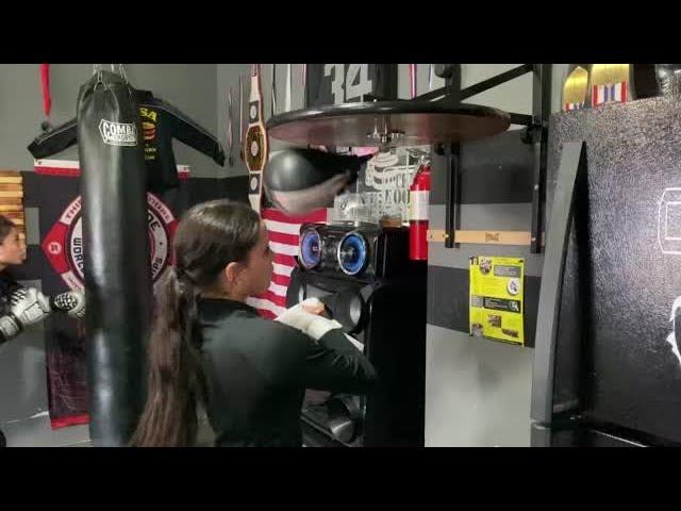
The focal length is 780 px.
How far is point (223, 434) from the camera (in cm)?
298.6
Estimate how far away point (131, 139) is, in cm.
493.6
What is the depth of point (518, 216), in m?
3.291
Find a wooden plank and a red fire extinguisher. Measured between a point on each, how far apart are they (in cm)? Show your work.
Wooden plank: pixel (483, 236), depth ~ 341.9 cm
Red fire extinguisher: pixel (418, 213), depth ~ 368.9 cm
Difference across the image ~ 28.5 cm
Depth difference = 368.9 - 341.9 = 27.0 cm
Total distance = sqrt(difference across the image**2 + depth difference**2) = sqrt(28.5**2 + 27.0**2) = 39.3 cm
